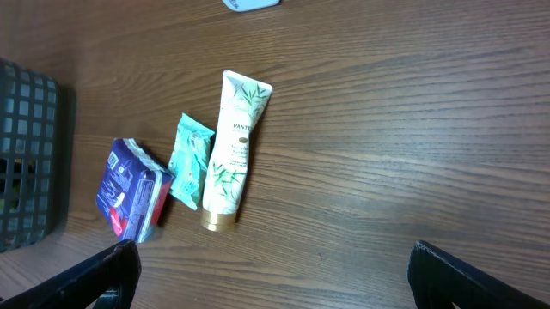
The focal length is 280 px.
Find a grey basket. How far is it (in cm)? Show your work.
Position in the image: (29, 89)
Endpoints: (31, 70), (31, 243)
Apparent size = 243 - 70 = 173 px
Actual size: about 34.0 cm
Distance = focal length * actual size / apparent size = 280 * 34.0 / 173 = 55.0 cm
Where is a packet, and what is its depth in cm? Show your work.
Position in the image: (187, 166)
Endpoints: (180, 199), (197, 121)
Apparent size = sqrt((197 - 180)^2 + (199 - 121)^2) = 80 px
Actual size: about 12.4 cm
Distance = focal length * actual size / apparent size = 280 * 12.4 / 80 = 43.4 cm
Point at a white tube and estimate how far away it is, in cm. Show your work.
Position in the image: (245, 93)
Endpoints: (222, 230), (248, 77)
Apparent size = sqrt((248 - 222)^2 + (230 - 77)^2) = 155 px
Actual size: about 21.1 cm
Distance = focal length * actual size / apparent size = 280 * 21.1 / 155 = 38.1 cm
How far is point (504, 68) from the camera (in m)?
0.283
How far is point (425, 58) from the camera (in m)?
0.315
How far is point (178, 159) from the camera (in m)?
0.439
